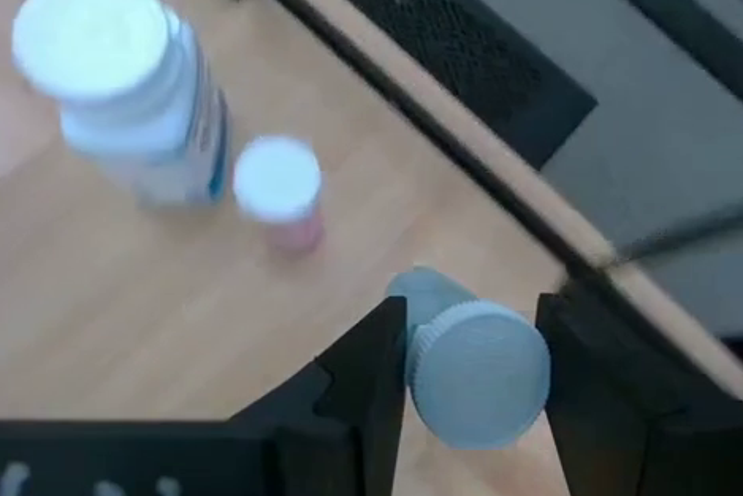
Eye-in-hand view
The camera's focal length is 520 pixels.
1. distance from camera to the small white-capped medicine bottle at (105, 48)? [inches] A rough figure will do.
5 in from the camera.
